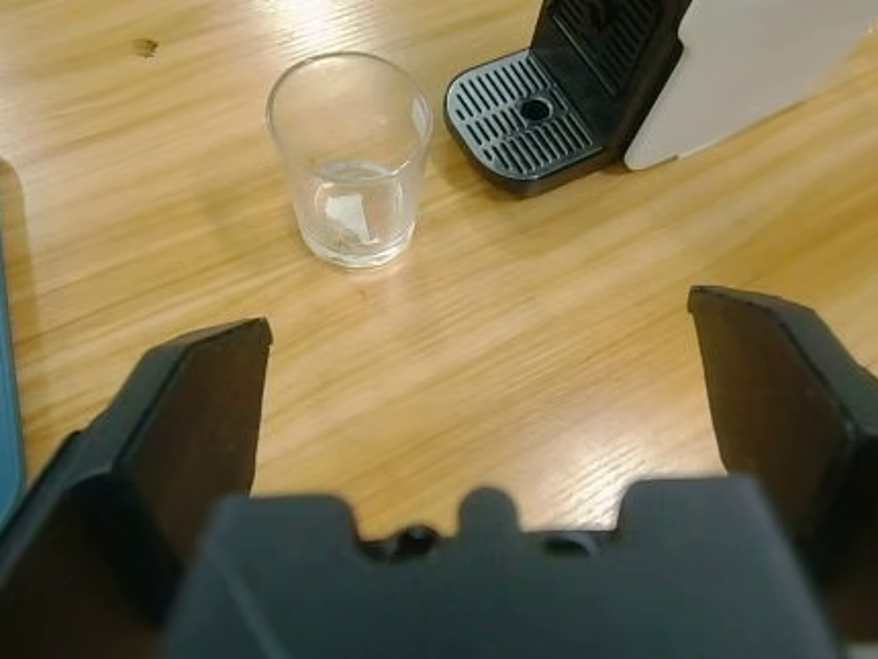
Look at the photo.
To be horizontally centred in the photo, the black drip grate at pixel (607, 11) would need to move left.
In image terms, the vertical direction the drip tray at pixel (511, 117) must move to reach the black drip grate is up.
